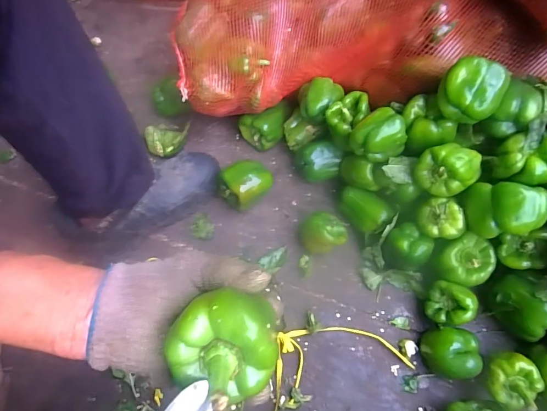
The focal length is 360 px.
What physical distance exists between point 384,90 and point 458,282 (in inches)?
12.55

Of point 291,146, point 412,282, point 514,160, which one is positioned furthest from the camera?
point 291,146

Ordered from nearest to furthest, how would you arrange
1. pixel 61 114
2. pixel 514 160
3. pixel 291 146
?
pixel 61 114, pixel 514 160, pixel 291 146

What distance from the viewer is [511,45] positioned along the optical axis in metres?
0.511

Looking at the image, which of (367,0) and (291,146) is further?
(291,146)

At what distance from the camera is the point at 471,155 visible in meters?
0.478

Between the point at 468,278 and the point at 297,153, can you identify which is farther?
the point at 297,153

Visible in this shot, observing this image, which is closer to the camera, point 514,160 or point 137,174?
point 514,160

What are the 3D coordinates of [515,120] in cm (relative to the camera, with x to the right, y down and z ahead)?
(31.0, -10.8, 46.3)

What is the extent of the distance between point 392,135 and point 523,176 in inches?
6.73

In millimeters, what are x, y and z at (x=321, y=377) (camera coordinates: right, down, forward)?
(71, 253, 533)

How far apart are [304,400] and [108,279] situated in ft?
1.237

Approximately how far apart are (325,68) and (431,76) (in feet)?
0.556

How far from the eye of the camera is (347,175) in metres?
0.595

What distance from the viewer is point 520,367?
1.502 feet

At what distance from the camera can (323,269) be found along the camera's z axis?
0.604 metres

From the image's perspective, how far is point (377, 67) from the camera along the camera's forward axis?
0.569 m

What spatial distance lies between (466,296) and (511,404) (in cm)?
13.8

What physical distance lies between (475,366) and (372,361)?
136 mm

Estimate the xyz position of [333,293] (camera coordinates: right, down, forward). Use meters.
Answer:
(0.097, 0.141, 0.584)

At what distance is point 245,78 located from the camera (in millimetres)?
593

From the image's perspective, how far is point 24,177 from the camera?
0.713m

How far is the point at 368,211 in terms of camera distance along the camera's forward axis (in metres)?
0.588
